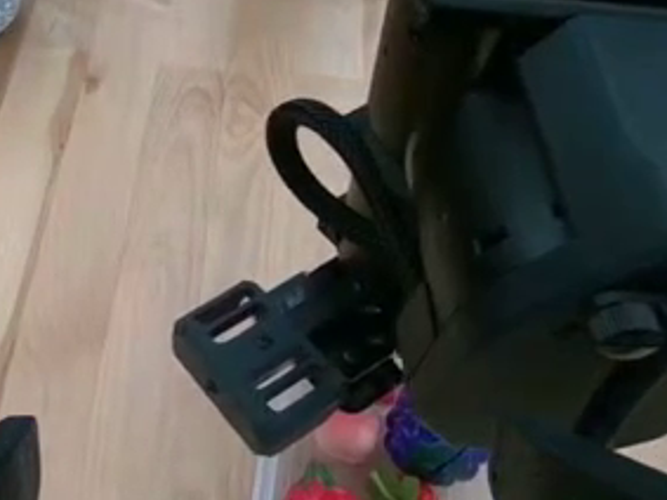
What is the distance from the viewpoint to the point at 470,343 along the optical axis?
14.6 centimetres

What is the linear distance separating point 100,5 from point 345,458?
1.194ft

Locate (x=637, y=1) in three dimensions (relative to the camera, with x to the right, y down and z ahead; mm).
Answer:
(57, -48, 166)

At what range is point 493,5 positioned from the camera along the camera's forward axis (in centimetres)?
16.0

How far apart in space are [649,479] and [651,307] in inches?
2.24

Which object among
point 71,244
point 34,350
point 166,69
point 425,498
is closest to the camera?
point 425,498

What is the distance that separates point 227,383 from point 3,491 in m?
0.157

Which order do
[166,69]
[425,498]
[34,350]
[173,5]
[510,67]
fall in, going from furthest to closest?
[173,5]
[166,69]
[34,350]
[425,498]
[510,67]

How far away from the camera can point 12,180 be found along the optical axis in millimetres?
436

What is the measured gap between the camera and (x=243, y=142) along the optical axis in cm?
49.2

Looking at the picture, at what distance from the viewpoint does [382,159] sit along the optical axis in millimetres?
226

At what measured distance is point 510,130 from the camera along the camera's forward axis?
0.161 metres

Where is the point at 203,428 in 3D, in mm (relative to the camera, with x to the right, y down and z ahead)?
(-65, 90, 376)

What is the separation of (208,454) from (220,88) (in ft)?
0.836

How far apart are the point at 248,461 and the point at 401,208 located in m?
0.195

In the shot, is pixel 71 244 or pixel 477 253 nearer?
pixel 477 253

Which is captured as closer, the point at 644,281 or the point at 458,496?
the point at 644,281

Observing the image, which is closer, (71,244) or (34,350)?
(34,350)

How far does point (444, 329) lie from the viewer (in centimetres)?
15.2

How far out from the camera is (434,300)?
161mm

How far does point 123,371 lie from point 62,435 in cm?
4.6

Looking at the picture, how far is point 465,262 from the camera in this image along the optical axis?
0.502 ft

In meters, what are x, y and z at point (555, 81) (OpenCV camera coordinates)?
(0.040, -0.031, 0.156)
